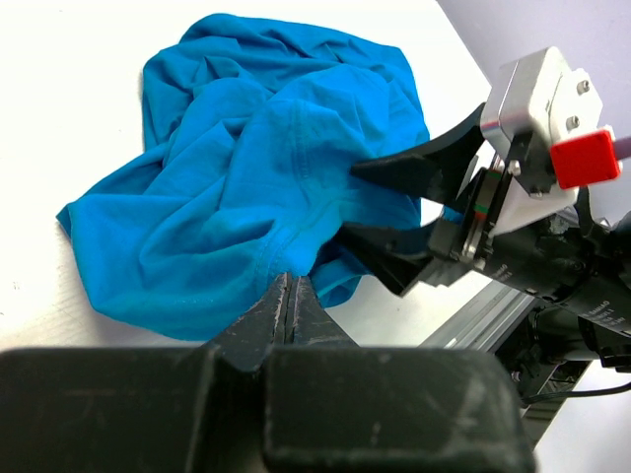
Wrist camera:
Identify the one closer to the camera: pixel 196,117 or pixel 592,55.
pixel 196,117
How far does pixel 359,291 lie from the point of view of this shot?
370 millimetres
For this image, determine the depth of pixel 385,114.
398 millimetres
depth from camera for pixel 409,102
446 millimetres
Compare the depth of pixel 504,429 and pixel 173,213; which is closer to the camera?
pixel 504,429
